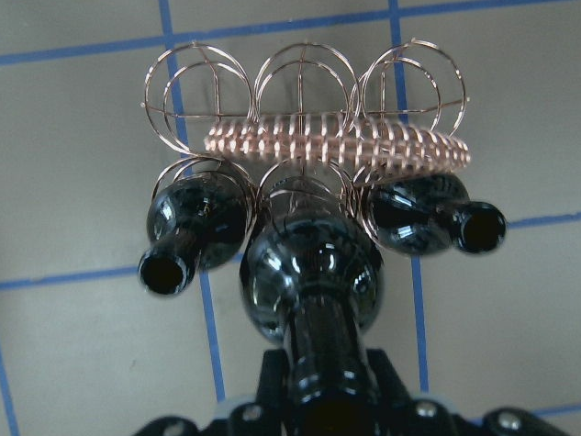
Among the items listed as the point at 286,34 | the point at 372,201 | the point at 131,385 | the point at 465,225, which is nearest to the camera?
the point at 465,225

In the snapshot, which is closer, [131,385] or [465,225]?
[465,225]

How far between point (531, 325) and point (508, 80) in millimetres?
278

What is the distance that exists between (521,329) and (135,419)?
1.508 ft

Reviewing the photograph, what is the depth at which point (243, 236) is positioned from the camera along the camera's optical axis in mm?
312

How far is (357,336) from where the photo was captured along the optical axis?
0.15 m

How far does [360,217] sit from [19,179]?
362mm

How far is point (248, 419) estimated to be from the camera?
0.358 ft

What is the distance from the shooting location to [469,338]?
49.2 centimetres

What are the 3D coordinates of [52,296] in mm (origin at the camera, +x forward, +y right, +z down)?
(473, -263, 88)

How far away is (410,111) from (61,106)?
0.37 m

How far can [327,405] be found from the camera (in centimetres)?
11.4

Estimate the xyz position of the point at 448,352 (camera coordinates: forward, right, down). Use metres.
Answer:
(0.493, 0.183, 0.156)

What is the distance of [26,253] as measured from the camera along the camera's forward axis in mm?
466

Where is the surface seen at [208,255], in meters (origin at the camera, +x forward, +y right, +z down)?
(0.285, -0.054, 0.025)

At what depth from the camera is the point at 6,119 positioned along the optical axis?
0.45m

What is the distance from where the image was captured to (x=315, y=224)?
0.683 feet

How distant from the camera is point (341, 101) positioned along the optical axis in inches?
17.79

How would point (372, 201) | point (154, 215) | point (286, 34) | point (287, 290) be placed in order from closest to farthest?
point (287, 290), point (154, 215), point (372, 201), point (286, 34)

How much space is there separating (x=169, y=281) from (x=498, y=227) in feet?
0.55

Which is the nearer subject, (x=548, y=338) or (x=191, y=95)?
(x=191, y=95)

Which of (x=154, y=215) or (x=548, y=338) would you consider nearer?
(x=154, y=215)

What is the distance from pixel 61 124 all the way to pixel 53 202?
0.08 metres
